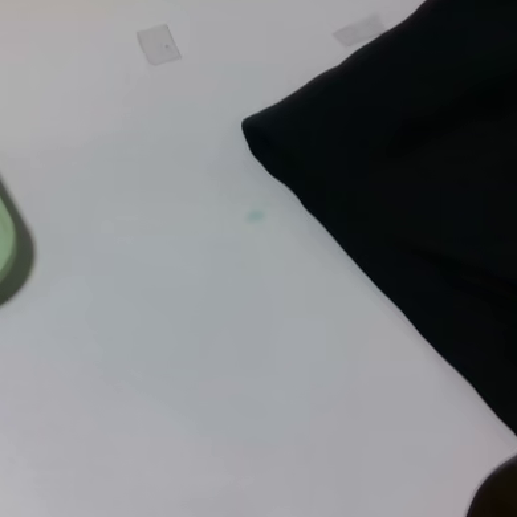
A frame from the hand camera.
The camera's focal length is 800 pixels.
Q: lateral offset of the dark cloth seen at (456, 154) from the end effector's fingertips. (Unit: mm) A rough figure will do. Use a full sentence.
Centering the tool tip on the dark cloth seen at (456, 154) calls for a sideways translation of 133 mm right.
how far forward along the gripper's pointing direction is the dark cloth seen at (456, 154) relative to the finger tips
(Unit: mm) A rough figure will do. Use a full sentence.
Ignoring sideways offset, the dark cloth seen at (456, 154) is ahead of the fingertips along the approach axis by 318 mm.
